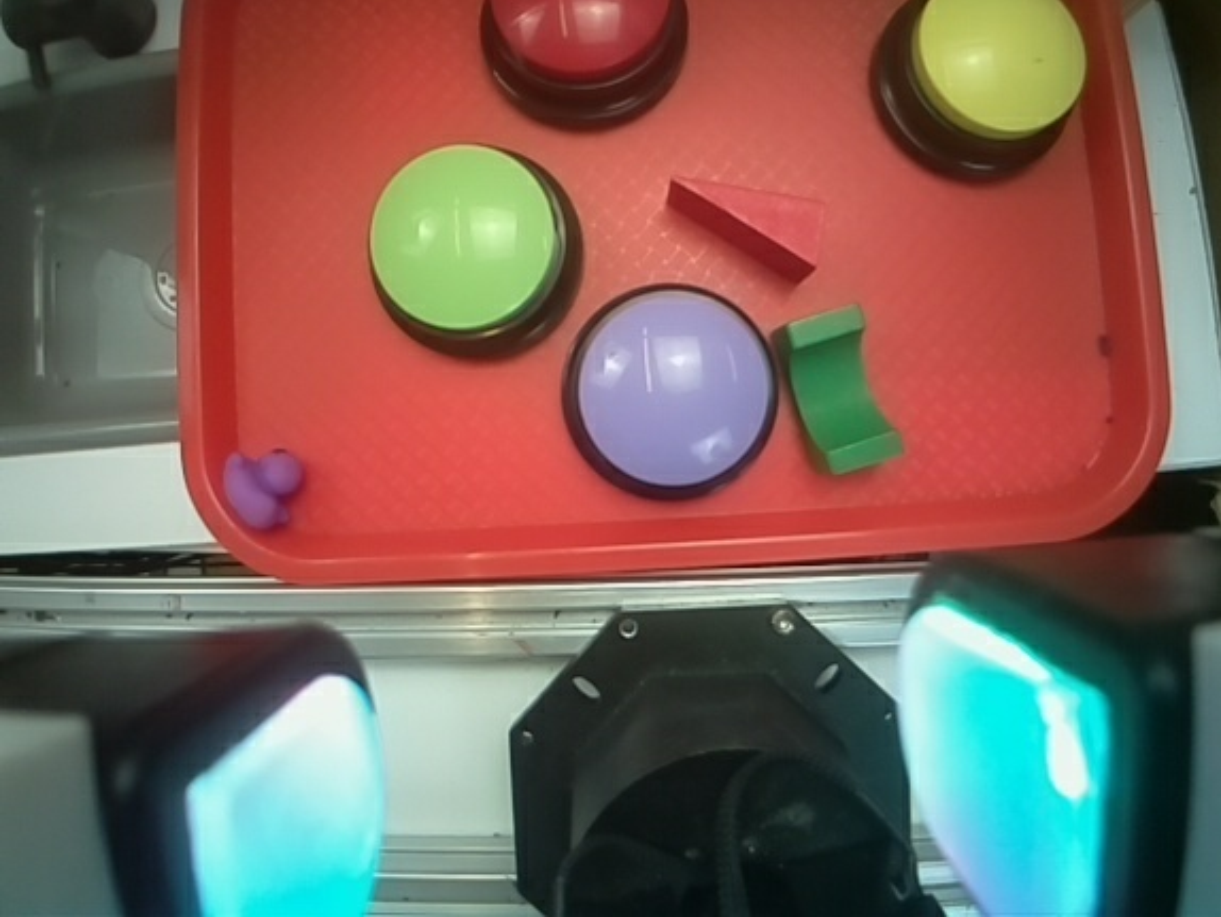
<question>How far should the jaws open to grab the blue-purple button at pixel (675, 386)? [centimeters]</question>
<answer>8.1</answer>
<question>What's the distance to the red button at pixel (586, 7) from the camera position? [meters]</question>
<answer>0.270</answer>
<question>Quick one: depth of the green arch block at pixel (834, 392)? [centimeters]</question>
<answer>28.5</answer>
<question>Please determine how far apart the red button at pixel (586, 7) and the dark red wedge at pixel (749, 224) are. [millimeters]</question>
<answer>107</answer>
